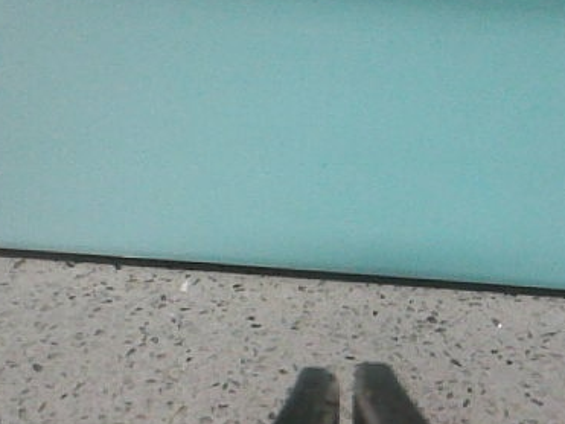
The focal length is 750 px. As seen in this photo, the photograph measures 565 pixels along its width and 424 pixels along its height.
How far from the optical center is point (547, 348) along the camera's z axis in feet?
0.645

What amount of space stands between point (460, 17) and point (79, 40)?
85 mm

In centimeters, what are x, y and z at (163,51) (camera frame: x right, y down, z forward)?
(-2.7, -3.6, 17.5)

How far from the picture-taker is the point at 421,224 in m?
0.199

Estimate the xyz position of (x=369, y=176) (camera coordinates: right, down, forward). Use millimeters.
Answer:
(22, -9, 191)

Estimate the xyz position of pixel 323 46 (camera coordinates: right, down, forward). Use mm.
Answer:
(9, -37, 170)

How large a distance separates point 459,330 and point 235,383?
0.207ft

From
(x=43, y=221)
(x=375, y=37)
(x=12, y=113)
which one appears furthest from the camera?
(x=43, y=221)

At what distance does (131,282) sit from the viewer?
0.214 metres

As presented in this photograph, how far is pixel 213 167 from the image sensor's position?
19.4cm

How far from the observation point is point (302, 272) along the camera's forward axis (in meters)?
0.220

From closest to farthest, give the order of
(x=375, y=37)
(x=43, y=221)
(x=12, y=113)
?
(x=375, y=37)
(x=12, y=113)
(x=43, y=221)

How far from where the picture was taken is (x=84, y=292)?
21.1 centimetres

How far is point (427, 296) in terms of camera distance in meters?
0.213

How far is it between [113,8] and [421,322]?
4.36 inches

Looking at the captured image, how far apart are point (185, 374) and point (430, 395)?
0.061 m

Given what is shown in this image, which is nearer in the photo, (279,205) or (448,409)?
(448,409)

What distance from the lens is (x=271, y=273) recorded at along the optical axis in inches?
8.63

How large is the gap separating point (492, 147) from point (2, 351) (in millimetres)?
131

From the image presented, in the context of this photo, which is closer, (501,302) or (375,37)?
(375,37)

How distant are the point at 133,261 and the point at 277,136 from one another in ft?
0.212

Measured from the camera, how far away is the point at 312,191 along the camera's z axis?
0.642 feet

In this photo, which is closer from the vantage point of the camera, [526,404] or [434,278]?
[526,404]
